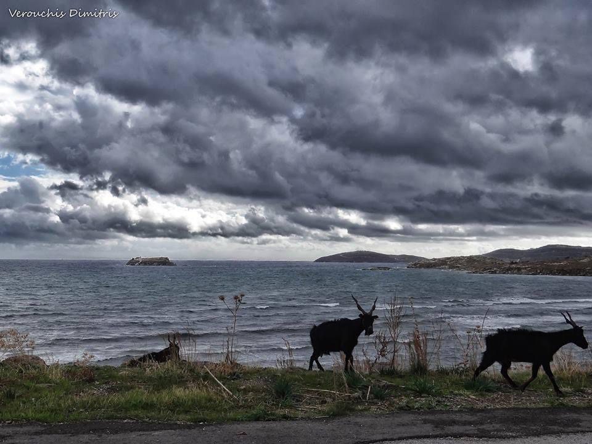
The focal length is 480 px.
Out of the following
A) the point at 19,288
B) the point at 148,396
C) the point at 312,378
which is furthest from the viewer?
the point at 19,288

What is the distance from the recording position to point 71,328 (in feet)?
104

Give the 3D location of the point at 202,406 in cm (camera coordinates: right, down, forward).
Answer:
(-168, 331, 867)

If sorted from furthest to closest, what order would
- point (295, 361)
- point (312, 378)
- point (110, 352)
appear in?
point (110, 352), point (295, 361), point (312, 378)

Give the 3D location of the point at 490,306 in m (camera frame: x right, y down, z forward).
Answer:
(18.66, 8.13, 46.31)

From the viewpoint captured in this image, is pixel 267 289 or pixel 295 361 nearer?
pixel 295 361

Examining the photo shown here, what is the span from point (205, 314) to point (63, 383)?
30.2 metres

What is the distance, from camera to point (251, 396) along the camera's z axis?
9.36m

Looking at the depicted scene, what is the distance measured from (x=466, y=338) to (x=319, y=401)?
63.8ft

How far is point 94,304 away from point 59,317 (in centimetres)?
971

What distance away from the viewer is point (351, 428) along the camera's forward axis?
7371 millimetres

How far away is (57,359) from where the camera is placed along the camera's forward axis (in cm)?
2145

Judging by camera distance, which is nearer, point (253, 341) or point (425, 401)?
point (425, 401)

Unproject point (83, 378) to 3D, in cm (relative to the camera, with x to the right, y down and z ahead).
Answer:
(-473, 348, 1074)

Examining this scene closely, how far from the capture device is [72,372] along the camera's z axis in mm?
11281

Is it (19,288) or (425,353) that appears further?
(19,288)

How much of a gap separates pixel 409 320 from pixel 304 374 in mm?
23148

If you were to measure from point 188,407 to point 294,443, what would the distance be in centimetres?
274

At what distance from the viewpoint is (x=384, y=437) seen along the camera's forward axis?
688 centimetres

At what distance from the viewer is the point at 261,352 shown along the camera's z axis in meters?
23.3

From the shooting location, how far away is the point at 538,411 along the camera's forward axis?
8.53 m

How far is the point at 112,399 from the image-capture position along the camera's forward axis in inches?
341

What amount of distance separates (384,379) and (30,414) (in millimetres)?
7168
